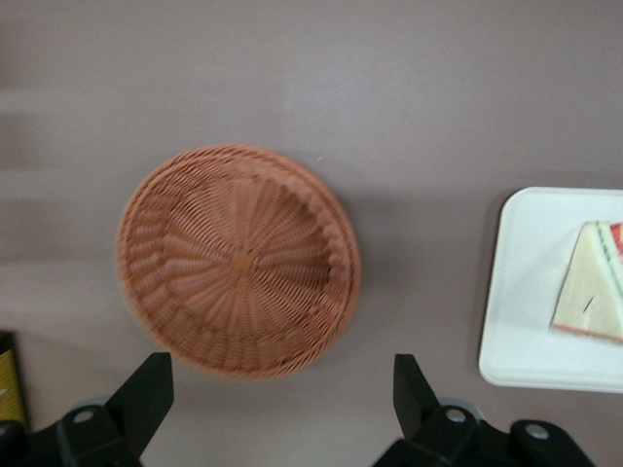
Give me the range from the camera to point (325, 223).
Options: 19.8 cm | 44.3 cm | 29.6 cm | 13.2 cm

44.3 cm

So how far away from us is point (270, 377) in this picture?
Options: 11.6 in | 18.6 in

18.6 in

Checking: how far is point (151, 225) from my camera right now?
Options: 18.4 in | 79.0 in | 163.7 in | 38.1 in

18.4 in

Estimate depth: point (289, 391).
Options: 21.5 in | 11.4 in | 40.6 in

21.5 in

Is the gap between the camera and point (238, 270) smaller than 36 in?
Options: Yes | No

Yes

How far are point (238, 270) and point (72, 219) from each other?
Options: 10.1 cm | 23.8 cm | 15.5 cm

23.8 cm

